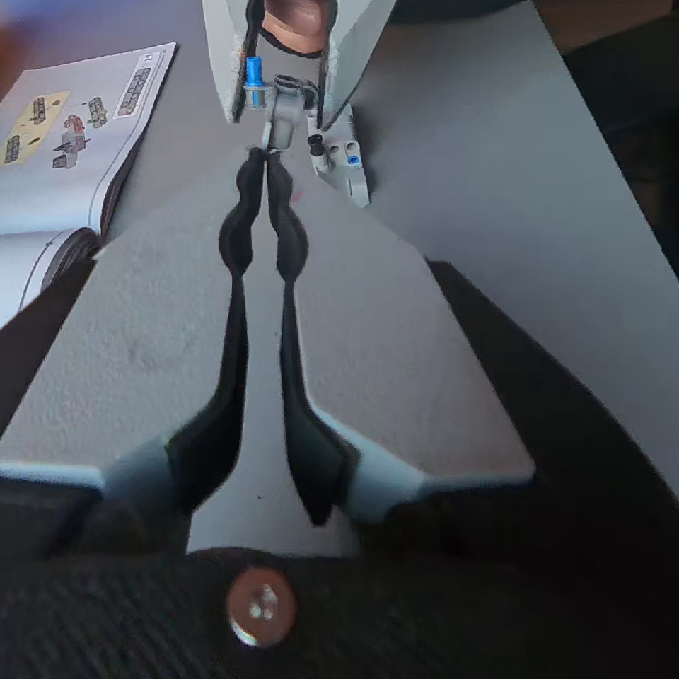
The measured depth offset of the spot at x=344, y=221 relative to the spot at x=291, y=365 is two centimetres.
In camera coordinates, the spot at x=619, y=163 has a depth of thirty-eight centimetres.
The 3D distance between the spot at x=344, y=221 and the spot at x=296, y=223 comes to one centimetre.
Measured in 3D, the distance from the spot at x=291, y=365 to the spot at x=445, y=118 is twenty-four centimetres.
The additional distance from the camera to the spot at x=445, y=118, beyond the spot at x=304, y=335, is twenty centimetres.
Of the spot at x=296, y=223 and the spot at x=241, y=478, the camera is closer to the spot at x=296, y=223.
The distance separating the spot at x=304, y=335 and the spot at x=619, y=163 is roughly thirty-seven centimetres.
